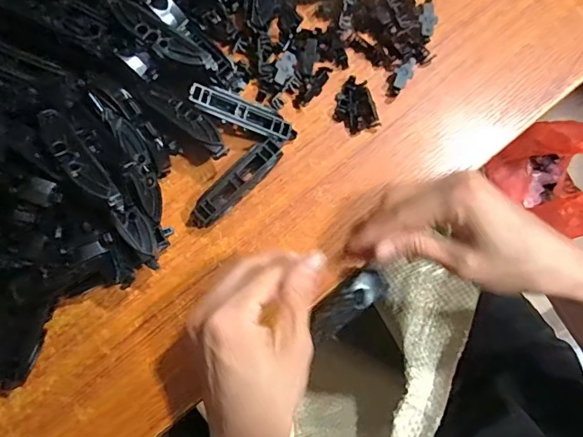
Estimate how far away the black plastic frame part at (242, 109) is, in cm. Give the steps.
Endpoints: (189, 90), (296, 135)
Physical span ~ 8.2 cm
Span in pixels = sqrt((296 - 189)**2 + (135 - 90)**2) = 116 px
Focal length ~ 480 px
Distance = focal length * physical span / span in pixels = 480 * 8.2 / 116 = 33.9 cm
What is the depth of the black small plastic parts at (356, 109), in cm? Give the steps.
Endpoints: (349, 76), (368, 129)
Physical span ~ 4.2 cm
Span in pixels = sqrt((368 - 349)**2 + (129 - 76)**2) = 56 px
Distance = focal length * physical span / span in pixels = 480 * 4.2 / 56 = 36.0 cm
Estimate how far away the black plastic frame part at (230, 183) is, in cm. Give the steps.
Endpoints: (190, 225), (279, 142)
Physical span ~ 8.5 cm
Span in pixels = sqrt((279 - 190)**2 + (225 - 142)**2) = 122 px
Distance = focal length * physical span / span in pixels = 480 * 8.5 / 122 = 33.4 cm
